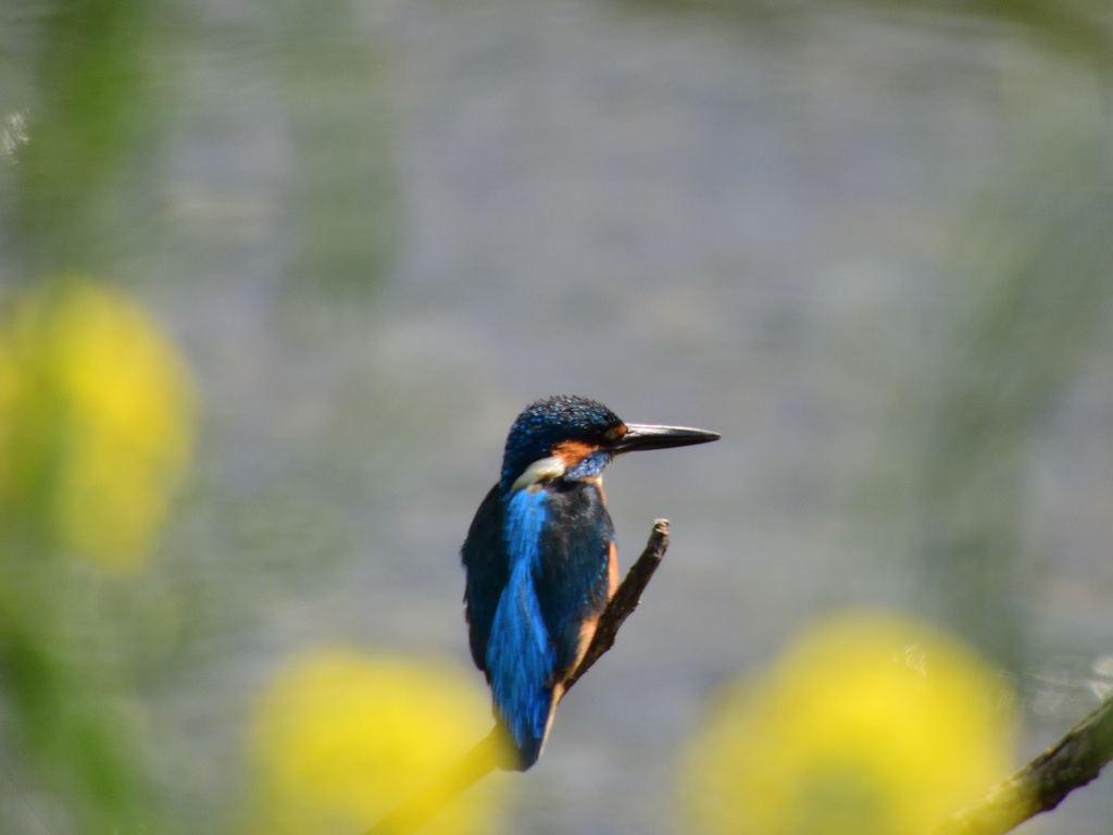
Input: depth of the kingfisher at (548, 559)
A rough figure will do. Answer in a sentence.
Output: From the lens, the kingfisher at (548, 559) is about 0.62 meters away.
Input: depth of pixel (98, 587)
A rough figure will do. Answer in a sentence.
Output: From the lens, pixel (98, 587) is about 0.47 meters away.
Input: depth of pixel (120, 154)
A rough figure will do. Answer in a sentence.
Output: From the lens, pixel (120, 154) is about 0.44 meters away.
Input: depth of pixel (151, 640)
A rough figure will do. Answer in a sentence.
Output: From the lens, pixel (151, 640) is about 0.48 meters away.
Input: depth of pixel (29, 231)
A rough figure will do. Answer in a sentence.
Output: From the lens, pixel (29, 231) is about 0.44 meters away.
